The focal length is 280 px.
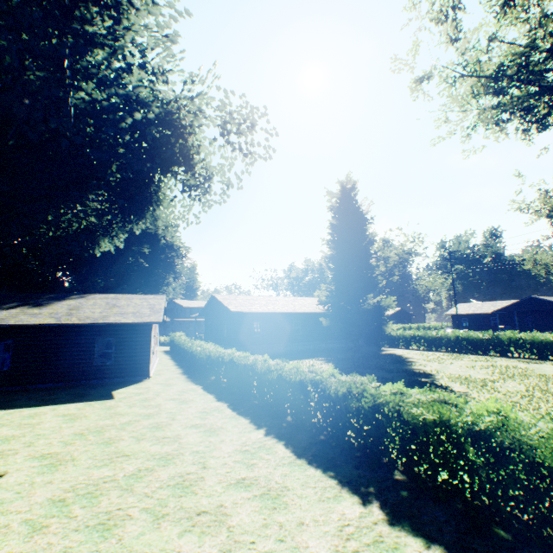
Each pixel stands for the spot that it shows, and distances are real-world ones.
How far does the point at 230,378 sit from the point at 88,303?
478 inches

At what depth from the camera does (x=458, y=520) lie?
4.75 m

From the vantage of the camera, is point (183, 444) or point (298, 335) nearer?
point (183, 444)

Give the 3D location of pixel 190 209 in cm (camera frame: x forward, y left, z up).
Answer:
(1638, 509, 397)

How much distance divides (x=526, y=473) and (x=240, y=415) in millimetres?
8400

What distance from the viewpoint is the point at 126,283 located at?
39.9 meters

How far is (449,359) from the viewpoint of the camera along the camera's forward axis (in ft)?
76.8

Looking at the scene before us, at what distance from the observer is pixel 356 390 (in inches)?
298

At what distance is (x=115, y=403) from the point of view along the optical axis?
12188 mm

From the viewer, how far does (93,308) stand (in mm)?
18312

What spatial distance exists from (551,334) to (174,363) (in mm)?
32235

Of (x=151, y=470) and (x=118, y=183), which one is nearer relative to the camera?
(x=151, y=470)

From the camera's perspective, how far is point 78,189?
42.3 feet

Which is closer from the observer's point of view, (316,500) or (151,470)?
(316,500)

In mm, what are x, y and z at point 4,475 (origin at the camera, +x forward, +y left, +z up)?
(6465, 6354, -4657)

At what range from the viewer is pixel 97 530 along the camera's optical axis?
467 cm

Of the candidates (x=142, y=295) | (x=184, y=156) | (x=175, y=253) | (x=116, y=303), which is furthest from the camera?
(x=175, y=253)

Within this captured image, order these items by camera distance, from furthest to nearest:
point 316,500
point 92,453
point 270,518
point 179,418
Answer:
point 179,418 > point 92,453 > point 316,500 > point 270,518

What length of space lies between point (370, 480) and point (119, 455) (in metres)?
6.35

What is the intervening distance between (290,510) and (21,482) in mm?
6057

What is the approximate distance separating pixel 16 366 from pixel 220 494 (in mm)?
16540

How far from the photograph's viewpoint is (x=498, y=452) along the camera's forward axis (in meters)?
4.39

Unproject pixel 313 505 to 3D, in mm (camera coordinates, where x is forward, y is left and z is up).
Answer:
(5227, -694, -4320)
